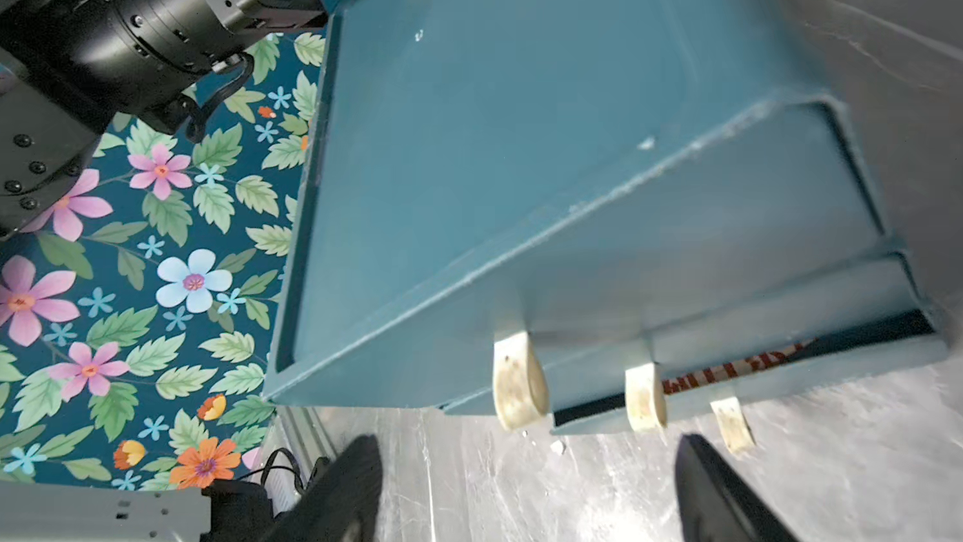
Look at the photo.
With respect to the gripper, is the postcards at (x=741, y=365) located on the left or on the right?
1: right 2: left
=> 1
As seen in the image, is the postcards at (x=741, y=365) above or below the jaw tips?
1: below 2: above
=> 2
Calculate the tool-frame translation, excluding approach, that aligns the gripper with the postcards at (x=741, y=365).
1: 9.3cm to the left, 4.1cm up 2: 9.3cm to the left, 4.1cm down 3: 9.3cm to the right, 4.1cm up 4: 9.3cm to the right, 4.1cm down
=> 4
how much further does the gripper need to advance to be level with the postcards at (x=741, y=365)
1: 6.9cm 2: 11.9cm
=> 1
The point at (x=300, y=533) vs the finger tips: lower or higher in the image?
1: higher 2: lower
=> 2
